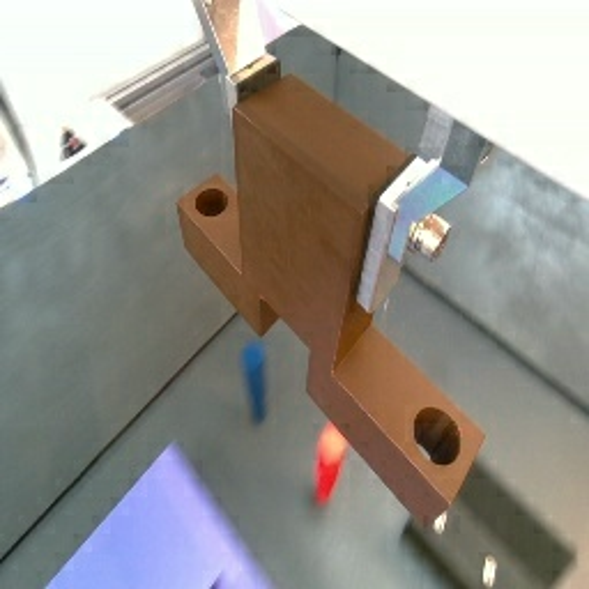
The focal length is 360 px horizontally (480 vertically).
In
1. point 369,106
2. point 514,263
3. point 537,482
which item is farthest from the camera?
point 369,106

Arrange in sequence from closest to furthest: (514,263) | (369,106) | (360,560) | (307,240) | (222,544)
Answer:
(307,240)
(222,544)
(360,560)
(514,263)
(369,106)

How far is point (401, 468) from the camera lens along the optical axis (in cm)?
15.8

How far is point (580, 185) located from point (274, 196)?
9.9 centimetres

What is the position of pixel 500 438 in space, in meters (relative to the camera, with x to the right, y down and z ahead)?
(0.238, 0.119, 0.400)

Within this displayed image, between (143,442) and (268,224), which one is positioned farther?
(143,442)

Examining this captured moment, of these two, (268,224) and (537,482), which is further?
(537,482)

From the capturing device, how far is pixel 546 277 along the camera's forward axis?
42.8 centimetres

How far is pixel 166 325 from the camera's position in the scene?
0.427 meters

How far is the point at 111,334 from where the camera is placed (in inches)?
15.46

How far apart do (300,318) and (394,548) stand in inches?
10.66

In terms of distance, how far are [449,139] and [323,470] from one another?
25.7 centimetres

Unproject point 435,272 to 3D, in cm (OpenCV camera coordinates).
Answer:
(20.3, -2.5, 49.1)

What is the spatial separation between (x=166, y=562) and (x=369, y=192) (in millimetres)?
292

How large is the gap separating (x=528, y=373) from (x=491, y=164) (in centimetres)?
20.2

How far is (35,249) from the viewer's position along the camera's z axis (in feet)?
1.161

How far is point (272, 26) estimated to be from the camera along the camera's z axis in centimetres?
82.1

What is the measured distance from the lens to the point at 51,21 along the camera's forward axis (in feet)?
1.842

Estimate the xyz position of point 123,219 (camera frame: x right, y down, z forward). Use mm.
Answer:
(-183, -65, 399)

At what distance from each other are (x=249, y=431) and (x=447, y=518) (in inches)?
8.42

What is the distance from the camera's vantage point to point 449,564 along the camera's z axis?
11.84 inches

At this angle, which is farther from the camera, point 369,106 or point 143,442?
point 369,106

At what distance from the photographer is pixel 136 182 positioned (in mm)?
407
